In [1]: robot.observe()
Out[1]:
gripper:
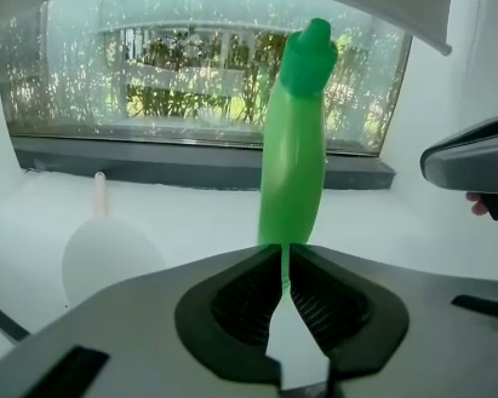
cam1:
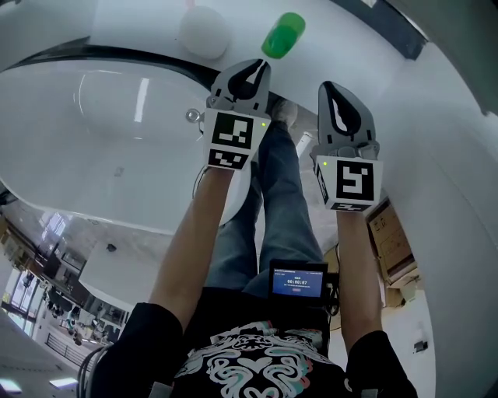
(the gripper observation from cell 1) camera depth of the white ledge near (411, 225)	0.266 m
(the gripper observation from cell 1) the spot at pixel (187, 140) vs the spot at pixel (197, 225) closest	The spot at pixel (197, 225)
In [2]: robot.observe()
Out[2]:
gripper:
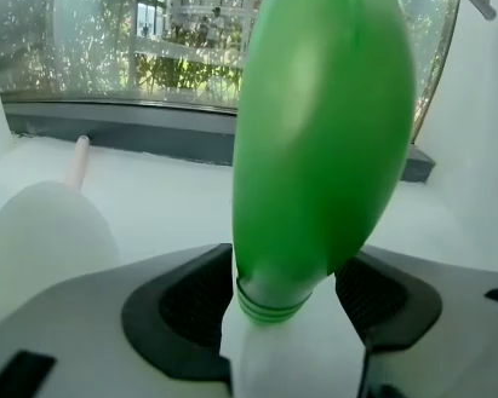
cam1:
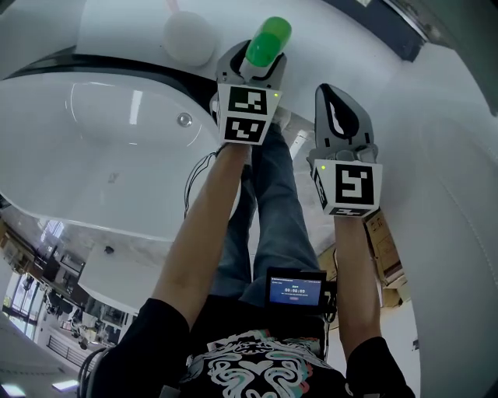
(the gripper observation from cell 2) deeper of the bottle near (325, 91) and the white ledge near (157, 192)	The white ledge
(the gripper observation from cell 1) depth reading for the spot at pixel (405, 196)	0.304 m
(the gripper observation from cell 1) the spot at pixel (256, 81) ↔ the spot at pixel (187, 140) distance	0.192 m
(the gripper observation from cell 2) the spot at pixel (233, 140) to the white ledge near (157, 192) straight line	0.116 m
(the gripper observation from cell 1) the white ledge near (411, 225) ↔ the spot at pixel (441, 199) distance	0.076 m
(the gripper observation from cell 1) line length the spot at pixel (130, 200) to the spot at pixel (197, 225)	0.136 m
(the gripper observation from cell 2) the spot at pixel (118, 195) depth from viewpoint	0.214 m
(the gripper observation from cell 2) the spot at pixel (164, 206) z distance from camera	0.210 m
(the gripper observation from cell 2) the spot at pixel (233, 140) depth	0.234 m
